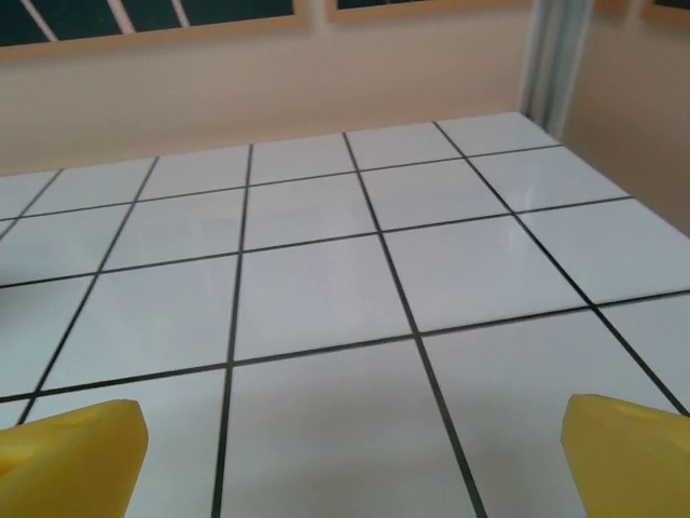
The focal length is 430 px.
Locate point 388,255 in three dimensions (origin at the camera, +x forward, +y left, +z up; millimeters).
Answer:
(286, -29, 6)

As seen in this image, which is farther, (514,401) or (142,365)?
(142,365)

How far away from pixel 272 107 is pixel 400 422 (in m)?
0.386

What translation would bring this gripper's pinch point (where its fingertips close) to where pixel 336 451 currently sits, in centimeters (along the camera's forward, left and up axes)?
(8.8, 0.5, -4.6)

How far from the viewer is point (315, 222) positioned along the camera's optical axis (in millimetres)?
324

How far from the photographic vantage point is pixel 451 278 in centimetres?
26.2

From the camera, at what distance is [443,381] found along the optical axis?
205 mm

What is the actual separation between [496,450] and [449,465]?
21 mm

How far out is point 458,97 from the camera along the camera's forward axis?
1.611ft

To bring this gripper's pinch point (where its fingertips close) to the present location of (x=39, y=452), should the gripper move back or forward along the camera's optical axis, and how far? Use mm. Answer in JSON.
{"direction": "back", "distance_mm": 24}

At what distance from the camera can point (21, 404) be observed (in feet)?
0.698

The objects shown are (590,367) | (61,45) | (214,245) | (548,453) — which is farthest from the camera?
(61,45)

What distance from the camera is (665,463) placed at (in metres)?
0.065

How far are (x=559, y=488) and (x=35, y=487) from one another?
0.171 metres

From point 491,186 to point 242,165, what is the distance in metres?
0.233

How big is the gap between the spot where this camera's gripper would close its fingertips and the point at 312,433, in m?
0.105

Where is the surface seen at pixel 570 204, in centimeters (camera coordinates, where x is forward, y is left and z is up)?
(31.7, -17.0, 4.4)

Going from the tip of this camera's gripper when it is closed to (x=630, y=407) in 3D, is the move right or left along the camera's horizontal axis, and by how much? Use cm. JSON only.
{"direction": "right", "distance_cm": 5.3}

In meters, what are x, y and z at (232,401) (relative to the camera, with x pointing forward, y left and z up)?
(0.204, 0.054, -0.067)

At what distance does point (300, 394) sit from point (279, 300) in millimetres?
70

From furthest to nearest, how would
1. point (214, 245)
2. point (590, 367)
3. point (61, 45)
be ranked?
point (61, 45)
point (214, 245)
point (590, 367)

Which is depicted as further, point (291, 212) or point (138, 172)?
point (138, 172)

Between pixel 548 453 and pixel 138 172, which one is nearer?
pixel 548 453

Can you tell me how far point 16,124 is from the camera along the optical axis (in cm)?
44.3

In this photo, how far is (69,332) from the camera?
0.823 ft

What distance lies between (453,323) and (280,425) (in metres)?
0.106

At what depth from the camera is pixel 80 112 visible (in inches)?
17.55
